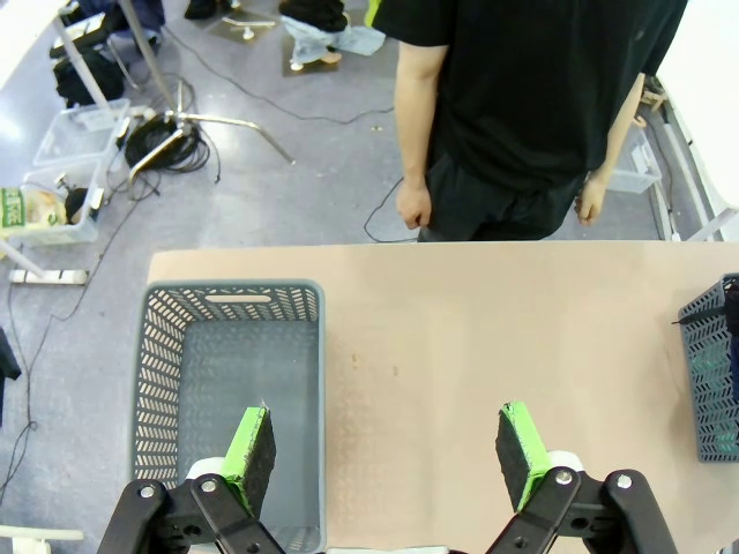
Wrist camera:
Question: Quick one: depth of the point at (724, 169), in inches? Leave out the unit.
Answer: 28.4

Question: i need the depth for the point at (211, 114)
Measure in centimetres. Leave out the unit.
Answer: 182.6

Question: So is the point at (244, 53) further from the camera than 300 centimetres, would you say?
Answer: nope

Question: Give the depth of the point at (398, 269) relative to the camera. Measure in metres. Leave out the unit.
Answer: 0.604

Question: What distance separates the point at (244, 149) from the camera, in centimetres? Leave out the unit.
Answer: 174.1

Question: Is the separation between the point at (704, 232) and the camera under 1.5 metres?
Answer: yep

